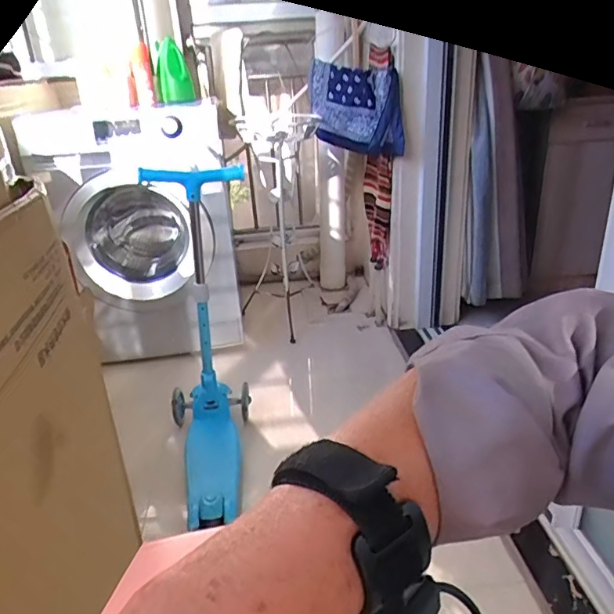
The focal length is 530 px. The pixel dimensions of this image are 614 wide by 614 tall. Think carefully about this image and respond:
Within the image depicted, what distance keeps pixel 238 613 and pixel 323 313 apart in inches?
72.77

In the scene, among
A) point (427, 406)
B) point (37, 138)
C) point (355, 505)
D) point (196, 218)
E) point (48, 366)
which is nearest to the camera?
point (355, 505)

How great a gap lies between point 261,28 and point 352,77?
0.841m

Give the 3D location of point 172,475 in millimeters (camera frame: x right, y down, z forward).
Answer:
(-491, 617, 1952)

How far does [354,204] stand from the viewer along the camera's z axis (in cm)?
226.5

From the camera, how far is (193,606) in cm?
17.1

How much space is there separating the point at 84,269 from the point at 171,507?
3.060 feet

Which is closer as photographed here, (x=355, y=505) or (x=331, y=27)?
(x=355, y=505)

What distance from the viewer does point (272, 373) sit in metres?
1.658

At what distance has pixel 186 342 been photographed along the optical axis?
183.4 centimetres

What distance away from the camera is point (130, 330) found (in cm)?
173.0

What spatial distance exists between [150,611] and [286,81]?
230.6cm

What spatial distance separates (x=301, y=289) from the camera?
79.14 inches

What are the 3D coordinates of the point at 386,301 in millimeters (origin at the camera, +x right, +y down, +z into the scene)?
(282, -21, 1895)

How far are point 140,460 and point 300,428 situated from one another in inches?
31.88

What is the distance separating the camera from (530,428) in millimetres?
228

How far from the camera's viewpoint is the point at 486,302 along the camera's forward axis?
1.822m

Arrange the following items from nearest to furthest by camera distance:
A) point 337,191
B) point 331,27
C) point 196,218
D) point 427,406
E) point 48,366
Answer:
point 427,406, point 48,366, point 196,218, point 331,27, point 337,191

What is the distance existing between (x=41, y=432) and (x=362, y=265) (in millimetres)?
1863

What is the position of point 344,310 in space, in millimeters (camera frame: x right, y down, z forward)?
(141, 13, 2032)

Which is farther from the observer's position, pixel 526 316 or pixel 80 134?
pixel 80 134

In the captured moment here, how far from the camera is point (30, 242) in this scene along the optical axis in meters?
0.514

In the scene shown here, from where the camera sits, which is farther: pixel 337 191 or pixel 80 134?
pixel 337 191
